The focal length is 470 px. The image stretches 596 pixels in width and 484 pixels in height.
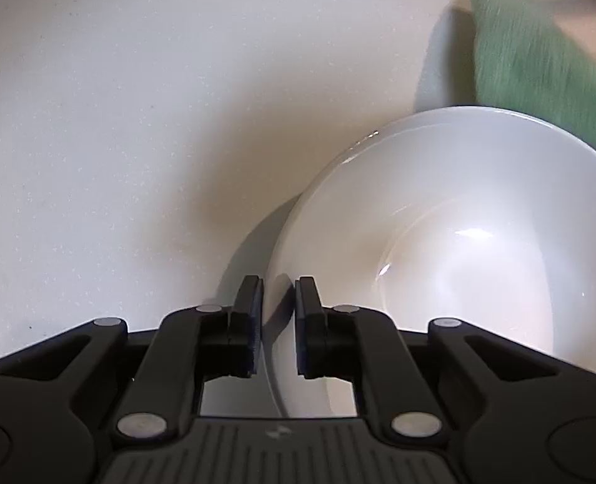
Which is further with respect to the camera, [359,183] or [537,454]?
[359,183]

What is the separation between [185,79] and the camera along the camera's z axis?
299 millimetres

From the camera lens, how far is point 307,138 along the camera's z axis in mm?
274

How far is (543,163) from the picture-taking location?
17.7cm

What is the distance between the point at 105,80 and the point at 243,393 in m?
0.23

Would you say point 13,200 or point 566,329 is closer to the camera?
point 566,329

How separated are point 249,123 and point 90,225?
0.12m

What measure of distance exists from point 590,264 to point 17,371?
21.3 cm

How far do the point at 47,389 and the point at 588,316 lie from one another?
21.3 cm

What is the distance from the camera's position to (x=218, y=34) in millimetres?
311

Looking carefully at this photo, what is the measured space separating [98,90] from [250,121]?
120 mm

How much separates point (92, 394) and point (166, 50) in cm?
29.5

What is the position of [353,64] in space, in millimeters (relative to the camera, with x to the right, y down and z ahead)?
(37, -115, 291)

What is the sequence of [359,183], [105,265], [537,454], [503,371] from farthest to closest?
[105,265] > [359,183] > [503,371] > [537,454]

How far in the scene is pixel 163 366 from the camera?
0.08 meters

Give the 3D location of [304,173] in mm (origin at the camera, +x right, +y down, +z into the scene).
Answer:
(4, -38, 264)

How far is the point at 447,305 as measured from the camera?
0.680ft

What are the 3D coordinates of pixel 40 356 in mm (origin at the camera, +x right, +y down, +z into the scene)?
(-49, 23, 80)

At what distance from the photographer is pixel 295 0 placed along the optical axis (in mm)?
315

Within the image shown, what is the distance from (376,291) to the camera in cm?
21.0

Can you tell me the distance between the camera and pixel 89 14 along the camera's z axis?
13.03 inches

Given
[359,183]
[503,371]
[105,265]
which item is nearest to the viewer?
[503,371]

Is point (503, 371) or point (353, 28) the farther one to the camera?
point (353, 28)
